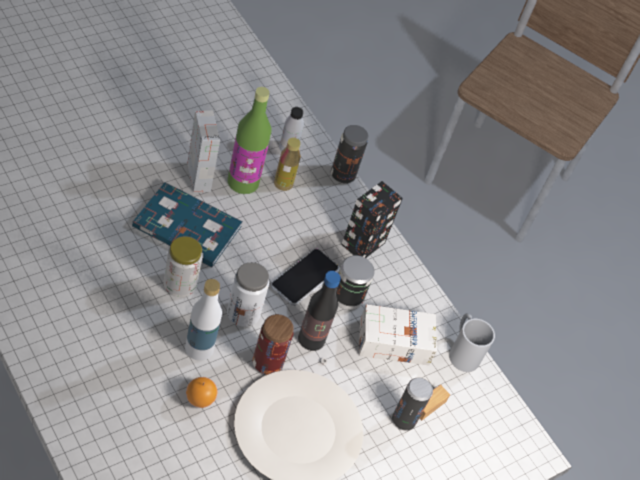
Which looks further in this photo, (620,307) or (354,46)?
(354,46)

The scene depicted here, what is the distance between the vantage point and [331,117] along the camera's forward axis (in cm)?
415.7

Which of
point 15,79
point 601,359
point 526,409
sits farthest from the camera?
point 601,359

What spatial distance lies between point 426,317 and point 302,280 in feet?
0.942

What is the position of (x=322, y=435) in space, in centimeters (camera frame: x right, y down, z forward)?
(0.5, 39.6, 230.6)

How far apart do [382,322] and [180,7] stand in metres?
1.095

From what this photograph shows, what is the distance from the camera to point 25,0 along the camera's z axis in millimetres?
2908

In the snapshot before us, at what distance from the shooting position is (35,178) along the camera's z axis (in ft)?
8.423

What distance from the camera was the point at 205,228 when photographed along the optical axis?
2551 mm

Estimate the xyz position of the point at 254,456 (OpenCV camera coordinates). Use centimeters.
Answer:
(-12.9, 42.5, 223.8)

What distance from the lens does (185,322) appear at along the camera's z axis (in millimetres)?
2411

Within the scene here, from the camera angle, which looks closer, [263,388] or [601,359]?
[263,388]

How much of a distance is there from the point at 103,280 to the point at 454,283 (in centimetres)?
163.8

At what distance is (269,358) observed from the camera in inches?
91.14

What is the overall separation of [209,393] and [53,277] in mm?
442

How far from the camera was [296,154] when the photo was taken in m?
2.601

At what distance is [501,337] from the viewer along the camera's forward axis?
3.698 meters
